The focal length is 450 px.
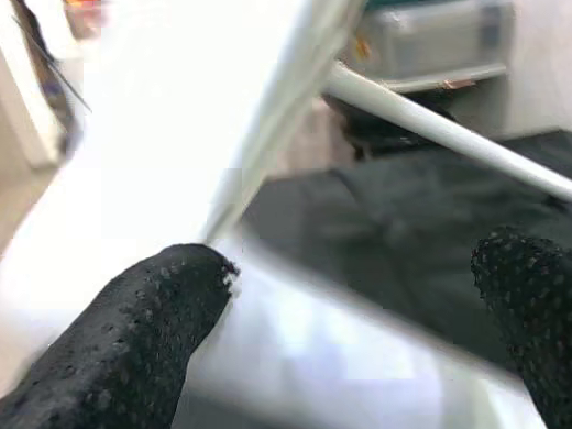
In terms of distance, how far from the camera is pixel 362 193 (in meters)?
0.72

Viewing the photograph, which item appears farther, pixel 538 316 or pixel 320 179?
pixel 320 179

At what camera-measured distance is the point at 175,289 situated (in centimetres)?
7.9

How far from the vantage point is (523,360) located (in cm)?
8.0

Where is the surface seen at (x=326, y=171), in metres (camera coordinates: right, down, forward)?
(0.074, -0.078, 0.816)

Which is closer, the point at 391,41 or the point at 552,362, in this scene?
the point at 552,362

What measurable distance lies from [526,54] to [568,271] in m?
1.04

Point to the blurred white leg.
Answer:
[333,375]

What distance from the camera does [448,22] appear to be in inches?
33.57

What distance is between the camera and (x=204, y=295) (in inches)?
3.63

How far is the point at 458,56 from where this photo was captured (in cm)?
89.1

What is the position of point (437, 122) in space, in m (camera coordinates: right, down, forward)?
(0.196, -0.119, 0.575)

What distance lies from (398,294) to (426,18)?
61.5 centimetres

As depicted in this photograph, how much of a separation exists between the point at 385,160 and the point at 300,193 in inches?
7.16

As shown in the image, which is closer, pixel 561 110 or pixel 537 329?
pixel 537 329

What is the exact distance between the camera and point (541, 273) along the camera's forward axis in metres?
0.08

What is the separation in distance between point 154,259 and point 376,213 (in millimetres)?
579

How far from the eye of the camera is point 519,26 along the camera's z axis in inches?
36.76
